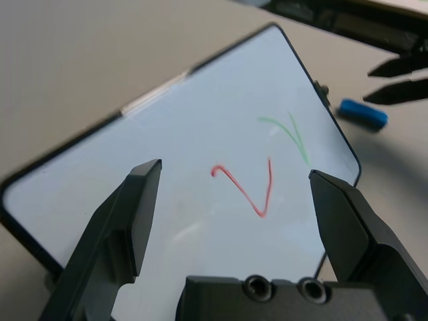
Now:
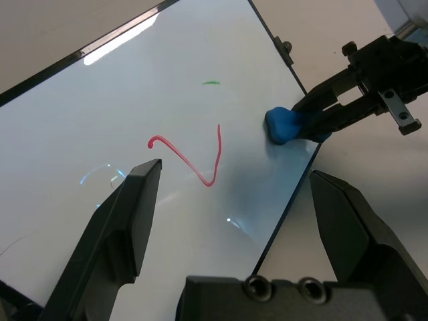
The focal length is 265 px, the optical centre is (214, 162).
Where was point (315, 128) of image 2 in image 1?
moved
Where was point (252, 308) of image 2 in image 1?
on the gripper
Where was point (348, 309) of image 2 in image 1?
on the gripper
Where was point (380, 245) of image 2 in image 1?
on the gripper
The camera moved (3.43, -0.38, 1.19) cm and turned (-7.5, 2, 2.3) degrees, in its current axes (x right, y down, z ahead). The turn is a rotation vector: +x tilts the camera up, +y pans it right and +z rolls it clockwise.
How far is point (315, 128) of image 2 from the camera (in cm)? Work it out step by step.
In image 1: it moved, so can't triangulate
Depth ≈ 25.5 cm
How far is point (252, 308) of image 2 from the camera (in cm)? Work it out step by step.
In image 1: it moves with the camera, so can't triangulate
Depth ≈ 5.6 cm
